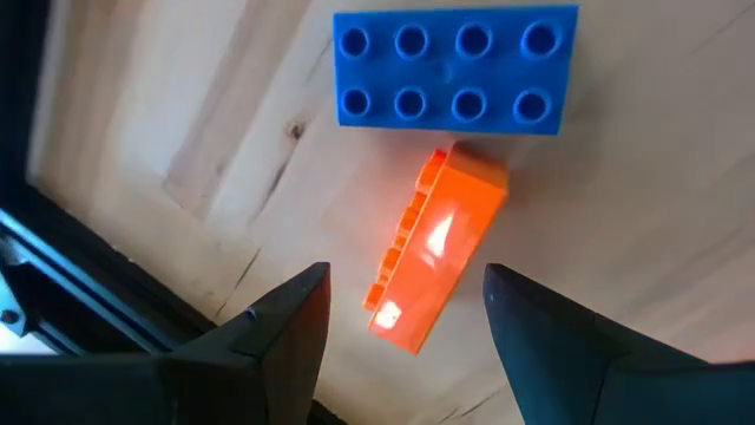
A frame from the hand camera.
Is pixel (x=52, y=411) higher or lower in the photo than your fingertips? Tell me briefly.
Pixel (x=52, y=411) is lower in the photo.
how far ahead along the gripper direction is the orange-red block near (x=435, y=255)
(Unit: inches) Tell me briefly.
0.5 in ahead.
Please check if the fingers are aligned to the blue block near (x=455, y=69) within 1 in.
no
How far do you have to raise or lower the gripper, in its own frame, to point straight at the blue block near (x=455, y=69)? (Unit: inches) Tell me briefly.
Move the gripper 2.3 in up.
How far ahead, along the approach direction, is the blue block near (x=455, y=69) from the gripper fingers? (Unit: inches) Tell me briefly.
About 0.4 in, forward only.
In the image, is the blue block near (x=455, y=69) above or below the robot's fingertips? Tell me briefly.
In the image, the blue block near (x=455, y=69) is above the robot's fingertips.
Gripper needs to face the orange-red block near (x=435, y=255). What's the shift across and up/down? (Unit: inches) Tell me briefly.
It needs 0.3 in to the right and 0.1 in up.
